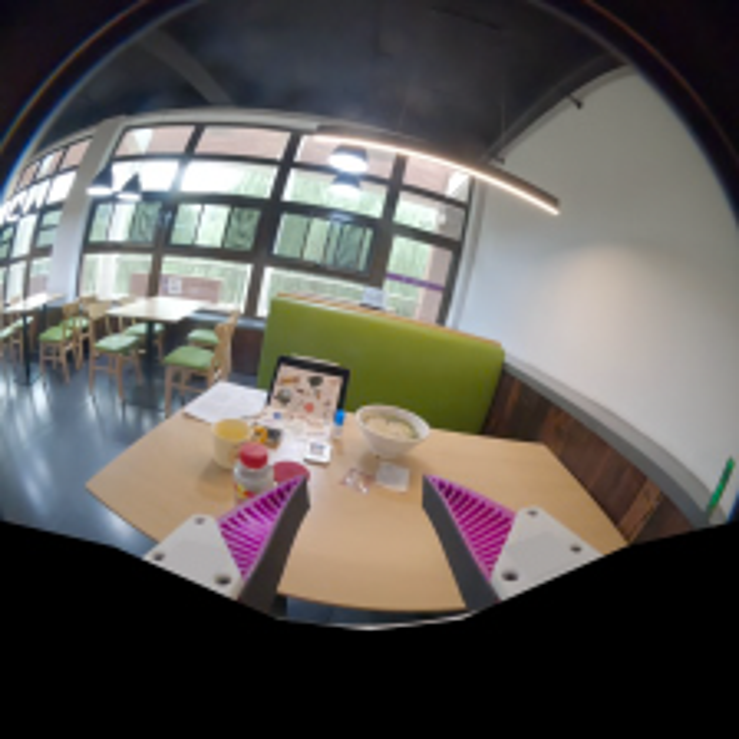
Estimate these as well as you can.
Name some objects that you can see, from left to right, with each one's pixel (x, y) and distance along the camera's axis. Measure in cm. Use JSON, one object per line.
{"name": "wooden chair", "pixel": [199, 338], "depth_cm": 237.6}
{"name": "wooden chair", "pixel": [212, 364], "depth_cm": 196.4}
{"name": "white paper sheet", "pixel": [225, 400], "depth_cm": 82.5}
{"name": "yellow cup", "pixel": [229, 437], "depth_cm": 58.6}
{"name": "red round lid", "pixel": [282, 470], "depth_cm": 58.6}
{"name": "small clear plastic packet", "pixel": [354, 480], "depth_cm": 62.6}
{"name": "white bowl", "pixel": [387, 450], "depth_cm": 70.9}
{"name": "green bench seat", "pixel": [447, 377], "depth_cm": 152.6}

